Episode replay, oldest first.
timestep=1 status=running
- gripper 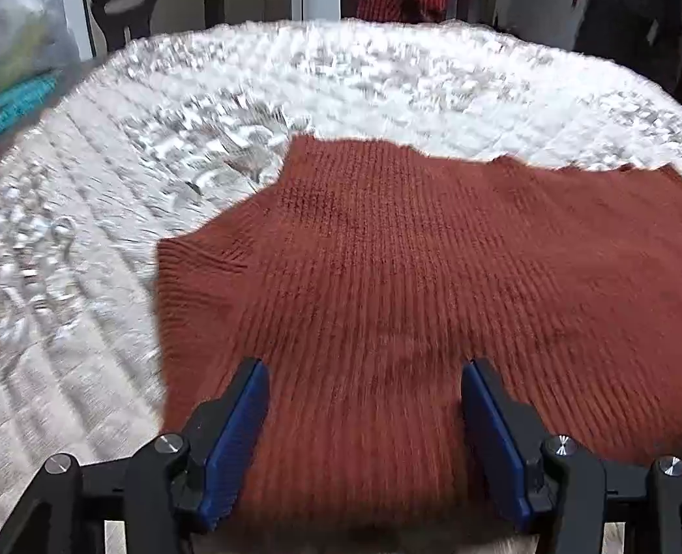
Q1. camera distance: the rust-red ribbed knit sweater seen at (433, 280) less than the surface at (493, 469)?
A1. no

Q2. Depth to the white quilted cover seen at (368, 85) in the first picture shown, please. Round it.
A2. 13 inches

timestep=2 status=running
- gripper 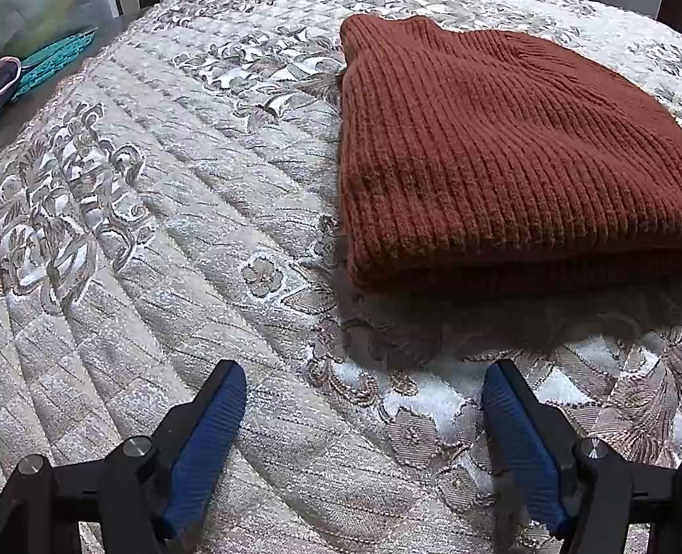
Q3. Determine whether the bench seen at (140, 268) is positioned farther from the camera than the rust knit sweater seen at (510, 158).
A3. yes

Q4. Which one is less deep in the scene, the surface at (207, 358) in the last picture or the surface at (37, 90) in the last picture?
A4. the surface at (207, 358) in the last picture

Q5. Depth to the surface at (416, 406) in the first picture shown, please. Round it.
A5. 5 inches

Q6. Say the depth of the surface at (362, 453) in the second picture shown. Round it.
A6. 4 inches

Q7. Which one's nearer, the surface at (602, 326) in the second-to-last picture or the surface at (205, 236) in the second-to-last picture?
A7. the surface at (602, 326) in the second-to-last picture

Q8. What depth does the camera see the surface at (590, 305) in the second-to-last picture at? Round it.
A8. 6 inches

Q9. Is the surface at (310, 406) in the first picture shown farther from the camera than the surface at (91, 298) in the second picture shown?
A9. no

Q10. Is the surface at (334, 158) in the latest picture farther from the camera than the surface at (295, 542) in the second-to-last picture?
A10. yes

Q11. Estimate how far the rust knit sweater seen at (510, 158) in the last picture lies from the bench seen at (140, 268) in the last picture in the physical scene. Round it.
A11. 6 inches

